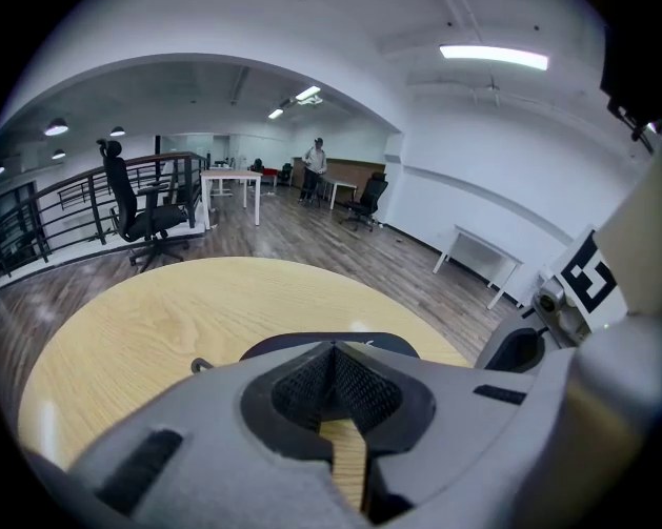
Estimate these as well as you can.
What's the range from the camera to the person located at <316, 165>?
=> 136.9 in
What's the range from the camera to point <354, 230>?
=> 114.7 in
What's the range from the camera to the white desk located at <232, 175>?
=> 66.6 in
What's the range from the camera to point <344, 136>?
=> 149.0 in
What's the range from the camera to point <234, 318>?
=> 6.6 in
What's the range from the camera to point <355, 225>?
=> 126.5 in
